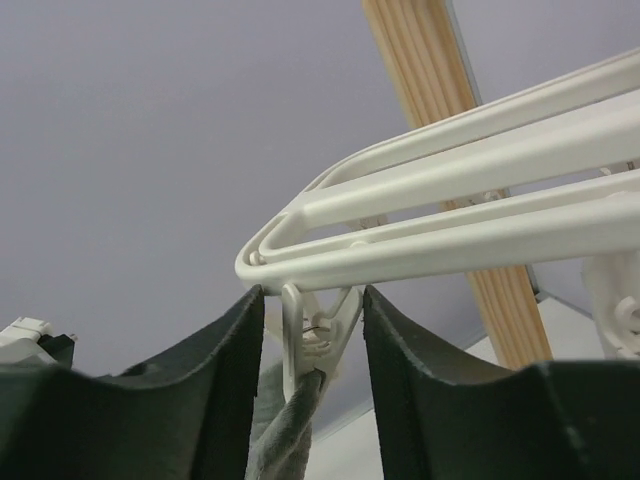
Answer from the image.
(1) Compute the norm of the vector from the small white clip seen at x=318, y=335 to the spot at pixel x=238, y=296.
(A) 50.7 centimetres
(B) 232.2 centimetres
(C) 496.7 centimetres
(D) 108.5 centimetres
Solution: (A) 50.7 centimetres
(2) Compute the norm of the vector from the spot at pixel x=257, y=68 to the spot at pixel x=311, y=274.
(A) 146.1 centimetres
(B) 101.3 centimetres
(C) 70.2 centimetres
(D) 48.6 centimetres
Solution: (D) 48.6 centimetres
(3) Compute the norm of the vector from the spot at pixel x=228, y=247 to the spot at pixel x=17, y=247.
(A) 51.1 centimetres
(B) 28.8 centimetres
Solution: (B) 28.8 centimetres
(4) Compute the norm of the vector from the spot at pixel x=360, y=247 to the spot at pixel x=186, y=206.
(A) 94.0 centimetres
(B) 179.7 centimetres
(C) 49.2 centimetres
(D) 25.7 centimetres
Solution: (C) 49.2 centimetres
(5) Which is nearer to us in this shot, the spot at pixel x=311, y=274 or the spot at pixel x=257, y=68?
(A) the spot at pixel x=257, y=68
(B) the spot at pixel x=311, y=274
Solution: (B) the spot at pixel x=311, y=274
